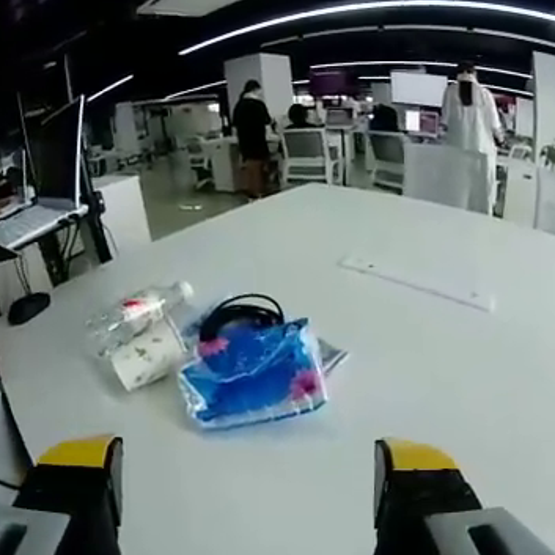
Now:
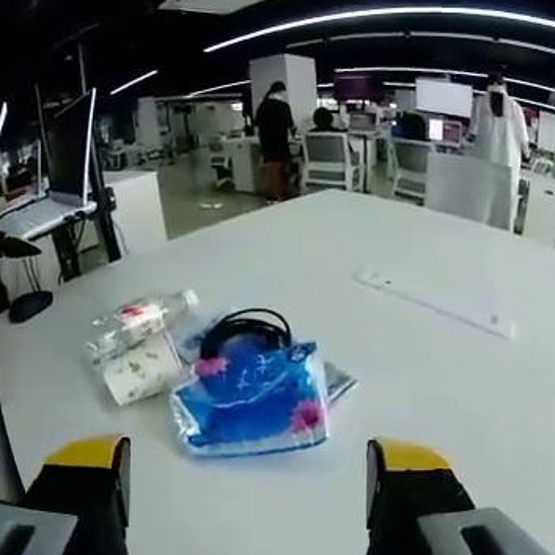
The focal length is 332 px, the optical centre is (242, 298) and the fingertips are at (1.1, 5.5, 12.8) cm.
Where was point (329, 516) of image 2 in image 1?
[333, 476]
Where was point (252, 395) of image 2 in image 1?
[252, 368]
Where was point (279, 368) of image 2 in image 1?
[275, 343]
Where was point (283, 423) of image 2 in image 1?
[283, 392]
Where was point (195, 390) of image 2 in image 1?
[200, 369]
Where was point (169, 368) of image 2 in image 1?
[173, 351]
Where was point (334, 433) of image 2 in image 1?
[331, 398]
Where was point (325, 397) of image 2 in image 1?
[321, 367]
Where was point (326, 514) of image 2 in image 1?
[330, 475]
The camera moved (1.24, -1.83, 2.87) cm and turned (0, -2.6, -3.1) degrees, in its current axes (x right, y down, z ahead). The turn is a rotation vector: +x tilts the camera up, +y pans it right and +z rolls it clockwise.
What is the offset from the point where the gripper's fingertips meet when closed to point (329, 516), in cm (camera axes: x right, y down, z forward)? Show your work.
Match in image 1: (333, 476)
Lens distortion: too large to triangulate
Depth ≈ 22.1 cm
Right of the camera ≈ 7.0 cm
Down from the camera ≈ 17.7 cm
From the fingertips = (right, down, depth) − fingertips = (7.0, 17.7, 22.1) − (1.1, 5.5, 12.8) = (5.9, 12.2, 9.3) cm
Between the fingers? no
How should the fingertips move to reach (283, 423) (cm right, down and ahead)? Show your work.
Match in image 1: (283, 392)
Lens distortion: too large to triangulate
Depth ≈ 27.2 cm
Right of the camera ≈ 3.5 cm
Down from the camera ≈ 10.8 cm
From the fingertips = (right, down, depth) − fingertips = (3.5, 10.8, 27.2) − (1.1, 5.5, 12.8) = (2.4, 5.3, 14.4) cm
Between the fingers? no
